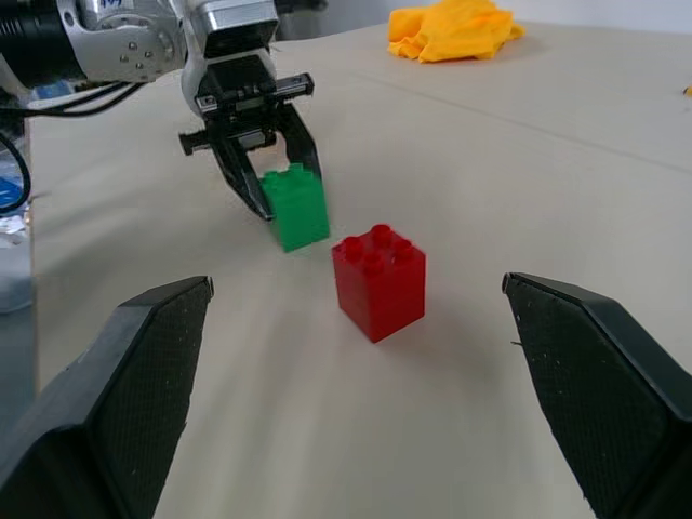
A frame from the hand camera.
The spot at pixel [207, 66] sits 26.3 cm from the camera.
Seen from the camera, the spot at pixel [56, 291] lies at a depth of 24.9 cm.
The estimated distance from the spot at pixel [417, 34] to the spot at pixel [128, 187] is 46.7 cm.
